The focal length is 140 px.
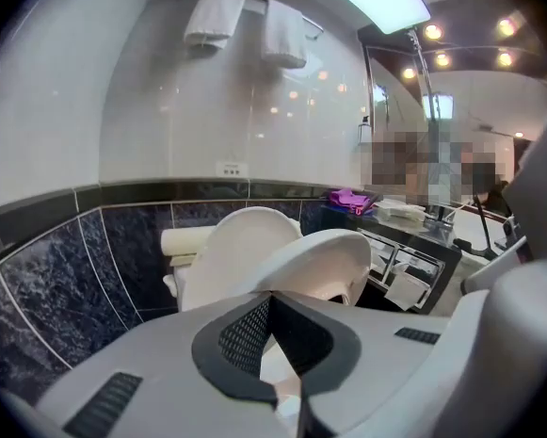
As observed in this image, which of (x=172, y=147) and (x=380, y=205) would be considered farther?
(x=380, y=205)

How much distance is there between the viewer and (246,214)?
27.9 centimetres

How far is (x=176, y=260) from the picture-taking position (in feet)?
1.016

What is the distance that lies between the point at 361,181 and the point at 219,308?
2.939 ft

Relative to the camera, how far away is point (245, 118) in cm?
38.2

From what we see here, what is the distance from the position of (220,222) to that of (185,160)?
24.2 cm

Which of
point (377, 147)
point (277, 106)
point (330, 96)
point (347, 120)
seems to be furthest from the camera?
point (377, 147)

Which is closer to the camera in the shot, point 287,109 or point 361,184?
point 287,109

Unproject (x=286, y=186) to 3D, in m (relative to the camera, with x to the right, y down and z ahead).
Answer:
(0.048, -0.121, 0.514)

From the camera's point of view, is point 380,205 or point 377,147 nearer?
point 380,205

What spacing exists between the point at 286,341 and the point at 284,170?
0.490 meters

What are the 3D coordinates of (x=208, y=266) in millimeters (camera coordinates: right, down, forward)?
(-122, 89, 247)

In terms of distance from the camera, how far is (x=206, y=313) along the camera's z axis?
72 millimetres

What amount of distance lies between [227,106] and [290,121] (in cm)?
22.3

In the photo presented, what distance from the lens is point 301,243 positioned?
0.113 m

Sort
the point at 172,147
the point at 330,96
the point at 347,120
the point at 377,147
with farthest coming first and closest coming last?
1. the point at 377,147
2. the point at 347,120
3. the point at 330,96
4. the point at 172,147

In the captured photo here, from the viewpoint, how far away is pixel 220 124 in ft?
1.171

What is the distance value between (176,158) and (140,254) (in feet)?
1.043

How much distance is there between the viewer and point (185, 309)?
219 mm

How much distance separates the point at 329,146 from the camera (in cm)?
56.1

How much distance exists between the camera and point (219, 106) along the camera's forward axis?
0.338 meters

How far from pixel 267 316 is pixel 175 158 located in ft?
1.404

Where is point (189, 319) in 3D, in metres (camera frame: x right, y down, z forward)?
(-0.046, 0.057, 0.062)
